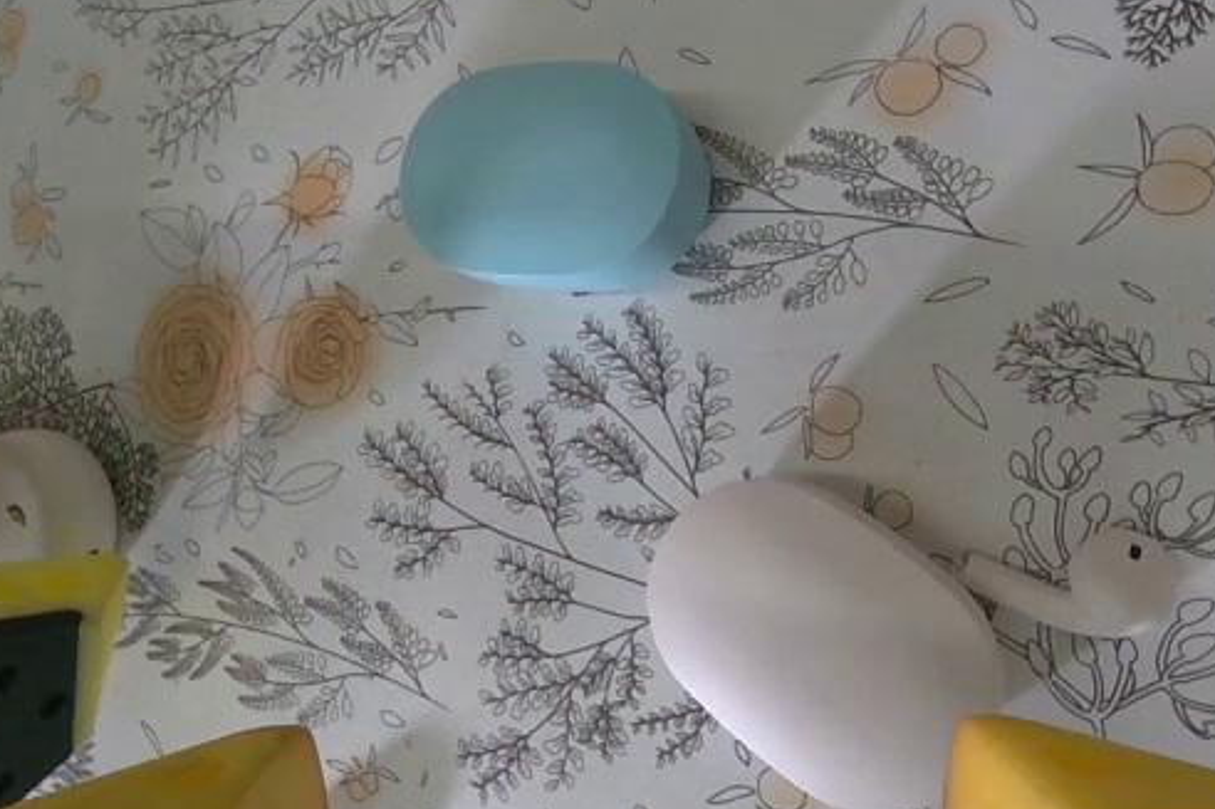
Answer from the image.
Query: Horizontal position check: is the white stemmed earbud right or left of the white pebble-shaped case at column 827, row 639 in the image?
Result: Right
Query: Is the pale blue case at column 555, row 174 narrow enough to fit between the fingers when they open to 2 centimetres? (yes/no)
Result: No
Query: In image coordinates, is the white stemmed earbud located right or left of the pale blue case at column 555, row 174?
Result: Right
